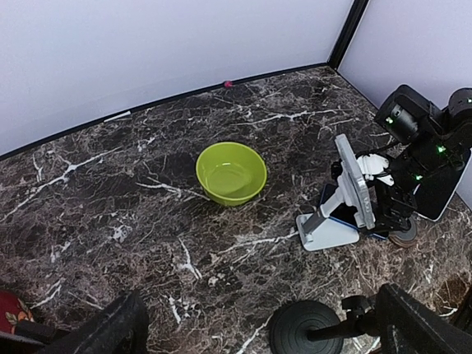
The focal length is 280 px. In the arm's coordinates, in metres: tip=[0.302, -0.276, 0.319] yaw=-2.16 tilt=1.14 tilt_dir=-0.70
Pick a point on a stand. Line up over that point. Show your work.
Stand: at (329, 231)
Spot straight below the gripper: (211, 344)
Gap right in the image ≈ 0.187 m
Gap up in the image ≈ 0.185 m
Image right, in the arm's axes = (cos(yaw), sin(yaw)) = (cos(-2.16), sin(-2.16)) = (-0.556, -0.831)
Image up, in the arm's axes = (-sin(yaw), cos(yaw)) = (0.831, -0.556)
Move = gap right · image right + gap up · image up = 0.187 · (-0.556, -0.831) + 0.185 · (0.831, -0.556) = (0.050, -0.258) m
Target = tip + move = (0.302, -0.276) + (0.050, -0.258) = (0.352, -0.534) m
Distance to move = √(0.050² + (-0.258)²) = 0.263 m
Lined up before moving (within 0.02 m)? 0.263 ≥ 0.02, so no
